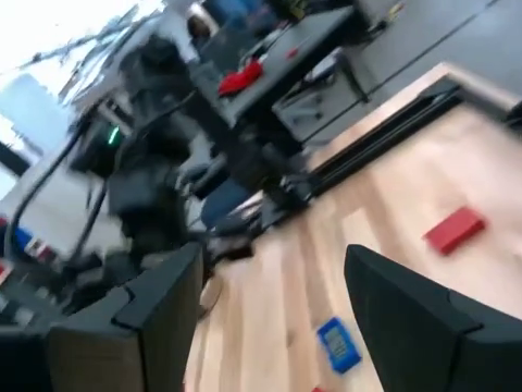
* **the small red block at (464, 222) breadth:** 3.5 centimetres
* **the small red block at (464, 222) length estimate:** 6.5 centimetres
